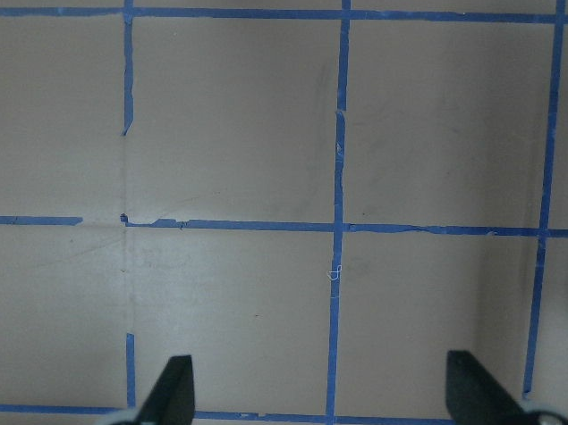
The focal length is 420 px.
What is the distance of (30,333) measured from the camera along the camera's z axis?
20.09 inches

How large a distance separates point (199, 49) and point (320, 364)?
1.303 feet

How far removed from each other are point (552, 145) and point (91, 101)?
531 mm

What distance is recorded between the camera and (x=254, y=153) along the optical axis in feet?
1.581

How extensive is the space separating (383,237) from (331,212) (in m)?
0.067

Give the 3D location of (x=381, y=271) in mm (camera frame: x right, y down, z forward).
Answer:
(115, 70, 492)

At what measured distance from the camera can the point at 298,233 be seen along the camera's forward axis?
49.0 centimetres

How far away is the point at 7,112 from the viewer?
48.3cm

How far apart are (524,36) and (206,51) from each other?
0.357 meters

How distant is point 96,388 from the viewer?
516 mm

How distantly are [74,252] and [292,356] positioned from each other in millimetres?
290

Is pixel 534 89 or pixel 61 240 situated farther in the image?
pixel 61 240

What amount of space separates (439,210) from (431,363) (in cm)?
18.7

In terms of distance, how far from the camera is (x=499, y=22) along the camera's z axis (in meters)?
0.460

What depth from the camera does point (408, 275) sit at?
0.492 m

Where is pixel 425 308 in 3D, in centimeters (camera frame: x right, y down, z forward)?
(16.9, 11.5, 49.6)

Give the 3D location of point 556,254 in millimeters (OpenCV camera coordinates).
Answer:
(320, 49, 485)

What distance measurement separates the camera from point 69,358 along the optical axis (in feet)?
1.682

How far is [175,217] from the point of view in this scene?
49.2 centimetres
